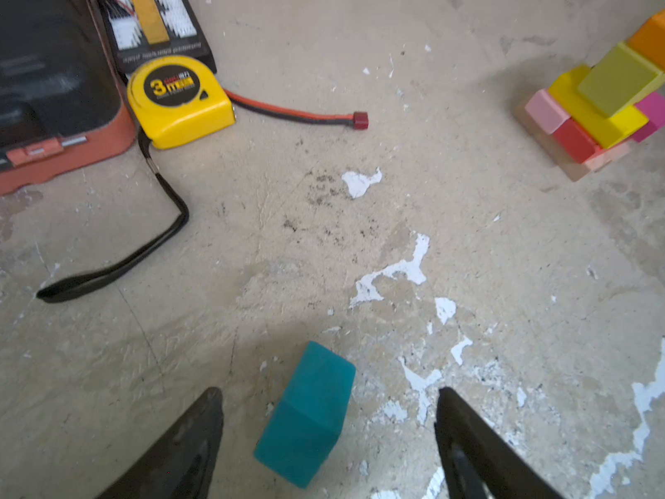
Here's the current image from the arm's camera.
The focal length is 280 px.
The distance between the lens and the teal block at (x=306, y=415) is 0.121 meters.
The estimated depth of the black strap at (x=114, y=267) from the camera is 0.158 meters.
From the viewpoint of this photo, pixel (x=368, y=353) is 0.160 meters away.
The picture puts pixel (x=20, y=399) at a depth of 0.136 meters.
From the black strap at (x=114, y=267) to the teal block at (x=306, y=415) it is 0.132 meters.
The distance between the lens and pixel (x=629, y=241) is 0.208 meters.
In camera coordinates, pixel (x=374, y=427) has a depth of 0.147 meters.
